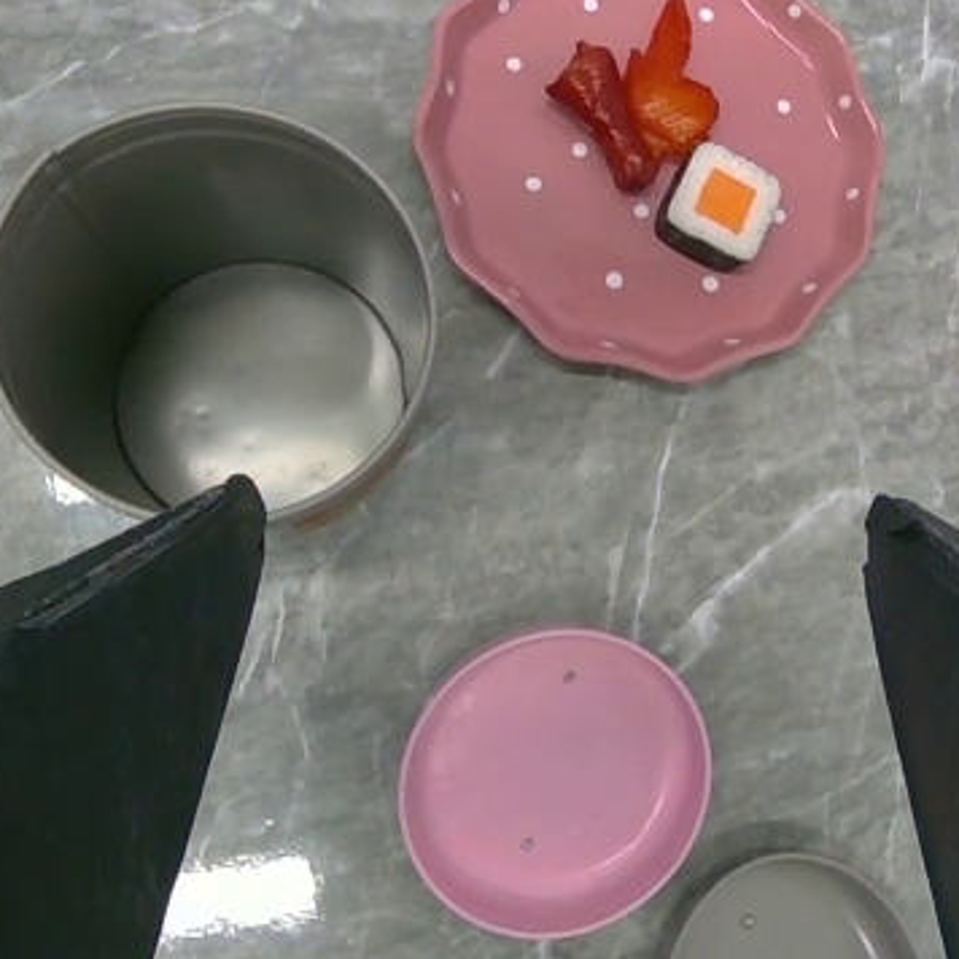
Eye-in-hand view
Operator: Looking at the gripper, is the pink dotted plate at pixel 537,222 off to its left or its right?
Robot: left
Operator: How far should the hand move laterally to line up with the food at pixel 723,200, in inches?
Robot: right by 2.0
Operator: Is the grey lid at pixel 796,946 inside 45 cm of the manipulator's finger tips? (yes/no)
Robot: yes
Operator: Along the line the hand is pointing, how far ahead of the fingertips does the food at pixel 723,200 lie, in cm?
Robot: 24.6
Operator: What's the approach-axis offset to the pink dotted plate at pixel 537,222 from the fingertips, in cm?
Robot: 24.2
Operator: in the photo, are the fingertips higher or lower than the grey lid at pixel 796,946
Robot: higher
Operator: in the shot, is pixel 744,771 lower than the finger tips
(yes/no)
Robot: yes
